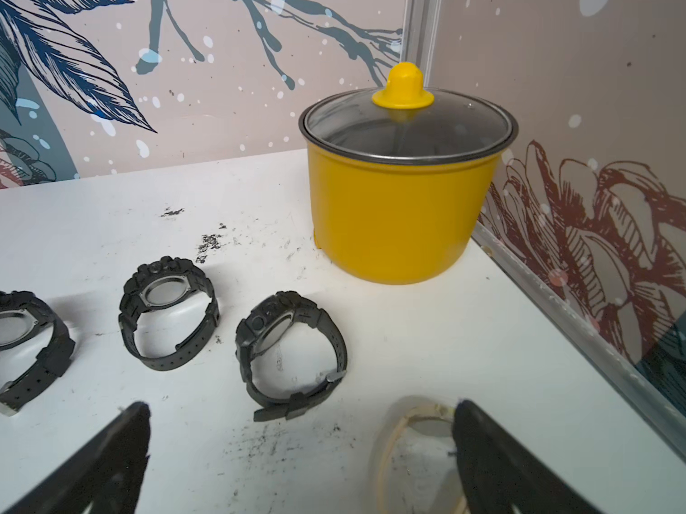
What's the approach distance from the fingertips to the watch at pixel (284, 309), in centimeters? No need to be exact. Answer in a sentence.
The forward offset of the watch at pixel (284, 309) from the gripper's fingertips along the gripper's axis is 10 cm.
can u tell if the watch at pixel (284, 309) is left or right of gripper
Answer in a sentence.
From the hand's current position, the watch at pixel (284, 309) is to the left.
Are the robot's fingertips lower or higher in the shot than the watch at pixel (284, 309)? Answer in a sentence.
In the shot, the robot's fingertips appear lower than the watch at pixel (284, 309).
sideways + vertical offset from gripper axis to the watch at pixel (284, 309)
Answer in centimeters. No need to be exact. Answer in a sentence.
In gripper coordinates, pointing the fingers straight at the watch at pixel (284, 309) calls for a shift of 1 cm left and 4 cm down.
